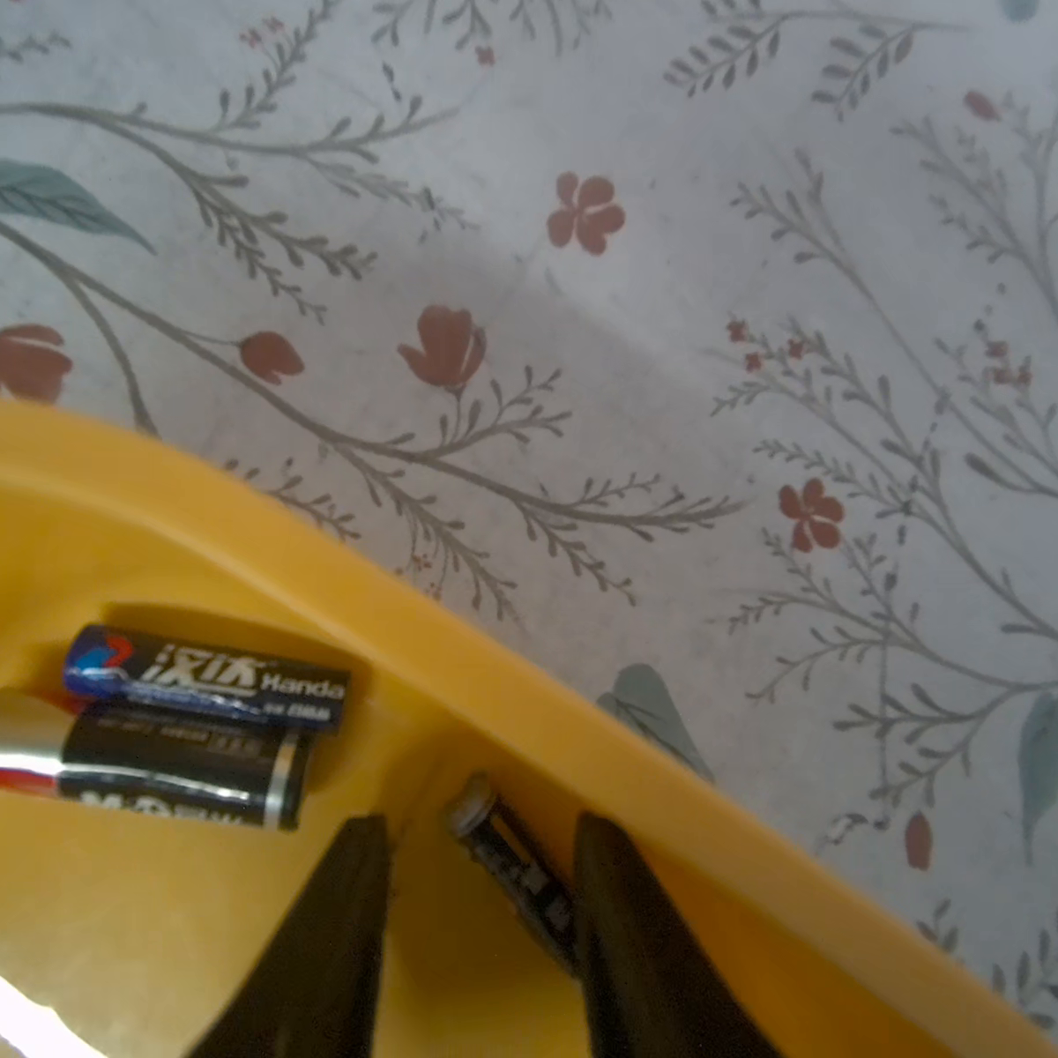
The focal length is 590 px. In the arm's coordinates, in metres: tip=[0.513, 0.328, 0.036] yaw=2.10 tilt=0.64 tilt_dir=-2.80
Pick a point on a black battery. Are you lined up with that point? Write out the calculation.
Black battery: at (516, 875)
Going straight down, the gripper lands at: (479, 847)
Offset right in the picture ≈ 0.006 m
Offset up in the picture ≈ -0.004 m
Picture right, in the arm's axes = (cos(yaw), sin(yaw)) = (cos(2.10), sin(2.10)) = (-0.505, 0.863)
Picture up, in the arm's axes = (-sin(yaw), cos(yaw)) = (-0.863, -0.505)
Move = offset right · picture right + offset up · picture up = 0.006 · (-0.505, 0.863) + (-0.004) · (-0.863, -0.505) = (0.000, 0.007) m
New position = tip + move = (0.513, 0.328) + (0.000, 0.007) = (0.513, 0.335) m
Distance to move = √(0.000² + 0.007²) = 0.007 m
Lined up (within 0.02 m)? 0.007 < 0.02, so yes
